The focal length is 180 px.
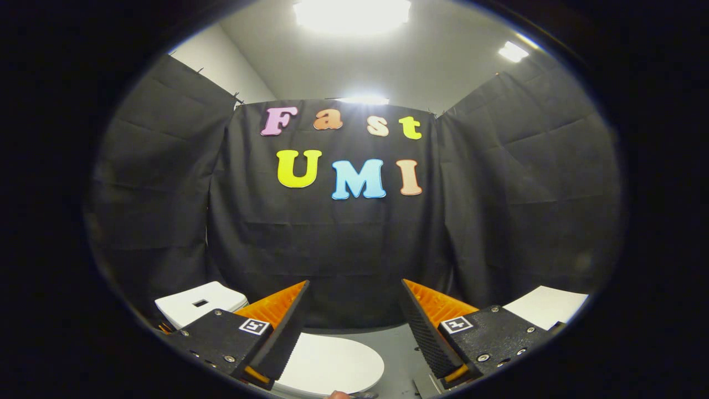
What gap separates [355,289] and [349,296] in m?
0.07

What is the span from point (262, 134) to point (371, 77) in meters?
2.12

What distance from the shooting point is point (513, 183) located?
665mm

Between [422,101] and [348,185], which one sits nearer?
[348,185]

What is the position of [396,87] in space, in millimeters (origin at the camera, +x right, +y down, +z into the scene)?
(598, -2226, 2291)

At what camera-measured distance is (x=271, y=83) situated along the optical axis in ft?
6.94

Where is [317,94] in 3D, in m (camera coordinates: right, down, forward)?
(-0.764, -2.300, 2.586)

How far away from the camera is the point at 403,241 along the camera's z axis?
1.13 meters

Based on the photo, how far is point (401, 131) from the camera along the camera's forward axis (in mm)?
1332

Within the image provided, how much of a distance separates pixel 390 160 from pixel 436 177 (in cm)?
35.1

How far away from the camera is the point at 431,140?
1.33m

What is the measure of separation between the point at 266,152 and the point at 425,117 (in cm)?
141.2

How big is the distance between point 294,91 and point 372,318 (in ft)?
12.24

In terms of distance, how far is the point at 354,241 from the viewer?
1101 millimetres

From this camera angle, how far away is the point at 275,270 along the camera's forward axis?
3.316ft

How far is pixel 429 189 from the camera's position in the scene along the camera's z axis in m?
1.21

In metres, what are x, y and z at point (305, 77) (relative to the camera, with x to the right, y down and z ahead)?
(-0.872, -2.371, 2.091)

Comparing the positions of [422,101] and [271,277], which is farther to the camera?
[422,101]

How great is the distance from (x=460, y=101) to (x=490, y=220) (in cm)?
111.0

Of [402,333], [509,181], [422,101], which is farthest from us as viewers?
[422,101]

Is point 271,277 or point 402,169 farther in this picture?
point 402,169

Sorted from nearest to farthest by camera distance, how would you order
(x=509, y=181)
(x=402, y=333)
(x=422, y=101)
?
(x=509, y=181)
(x=402, y=333)
(x=422, y=101)

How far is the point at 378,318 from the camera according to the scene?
40.79 inches
